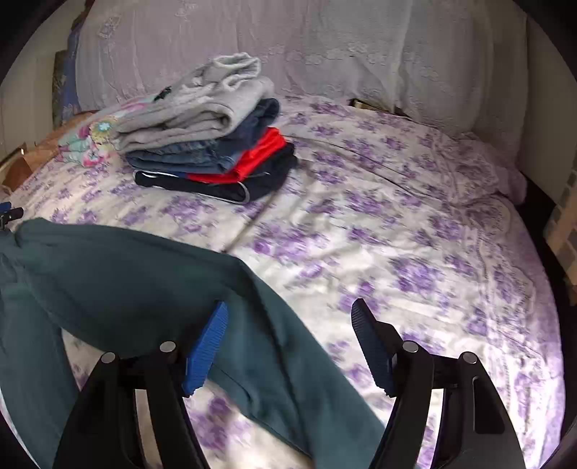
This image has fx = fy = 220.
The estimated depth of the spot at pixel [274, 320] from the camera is 16.8 centimeters.
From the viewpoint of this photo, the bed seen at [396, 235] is 28.5 centimeters away.
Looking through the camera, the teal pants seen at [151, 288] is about 16.9 centimeters away.
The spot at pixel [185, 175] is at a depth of 30.1 centimeters.
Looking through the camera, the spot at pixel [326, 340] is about 16.9 centimeters away.
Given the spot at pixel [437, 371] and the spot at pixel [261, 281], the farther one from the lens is the spot at pixel [261, 281].
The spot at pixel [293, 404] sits 12.6 centimeters from the camera.
